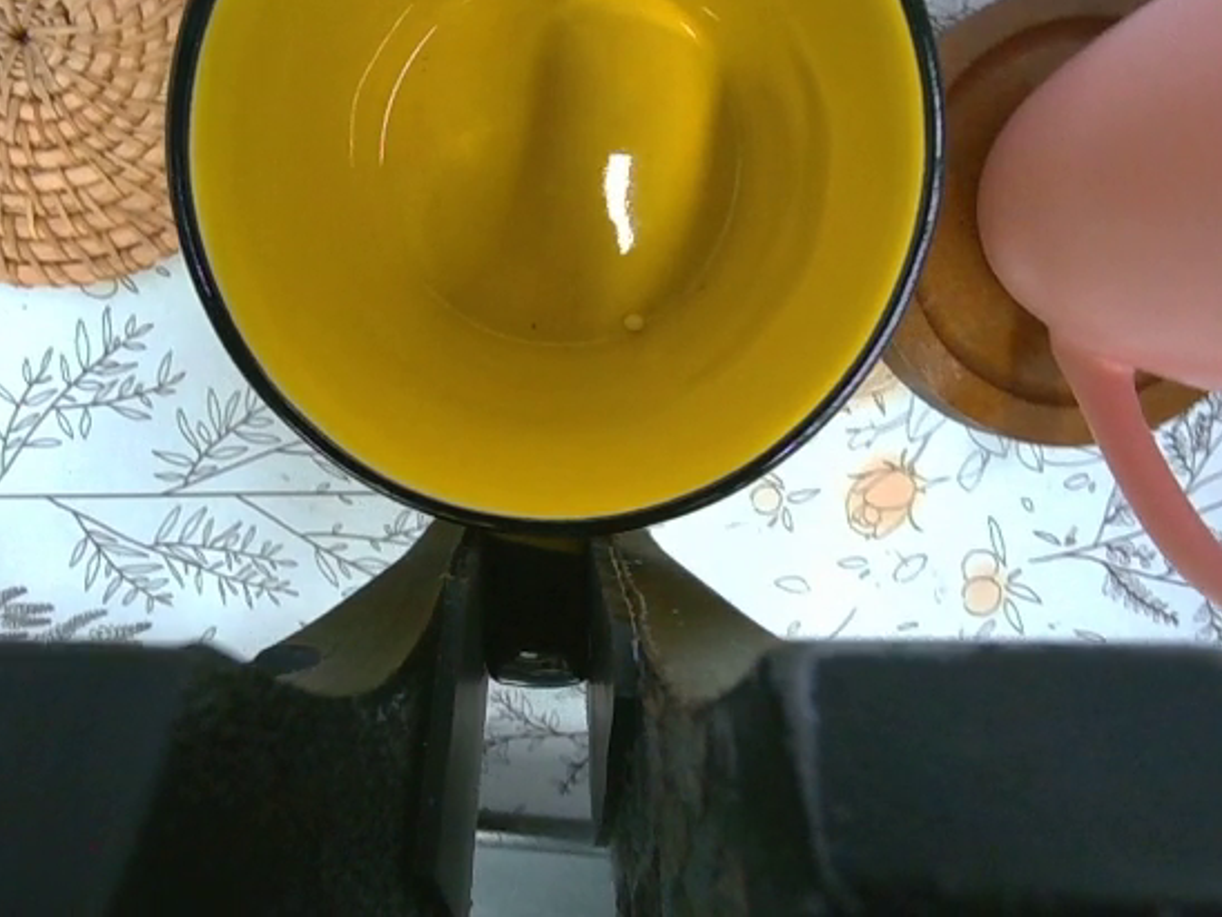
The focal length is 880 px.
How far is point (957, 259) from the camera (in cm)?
20.3
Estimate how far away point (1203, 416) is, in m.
0.223
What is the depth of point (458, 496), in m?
0.105
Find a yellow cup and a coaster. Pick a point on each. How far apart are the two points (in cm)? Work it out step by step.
Yellow cup: at (558, 134), depth: about 13.9 cm
Coaster: at (968, 349), depth: about 20.6 cm
Gap in the image plane: about 10.3 cm
Depth gap = 20.6 - 13.9 = 6.7 cm
Total distance = sqrt(gap in the image plane^2 + depth gap^2) = sqrt(10.3^2 + 6.7^2) = 12.3 cm
